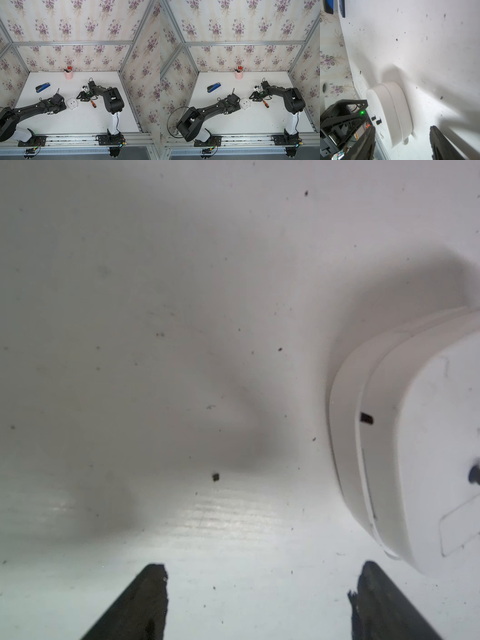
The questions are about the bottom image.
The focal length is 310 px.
Robot, how far up or down in your own frame do you need to shift to line up with the small white rounded-square plastic alarm at (447, 419)?
[a] up 38 millimetres
[b] down 38 millimetres
a
how far ahead of the gripper tips is the small white rounded-square plastic alarm at (447, 419) along its axis
[a] 38 millimetres
[b] 54 millimetres
[c] 26 millimetres
c
Relative to the gripper, is the small white rounded-square plastic alarm at (447, 419) on the left?
[a] No
[b] Yes
a
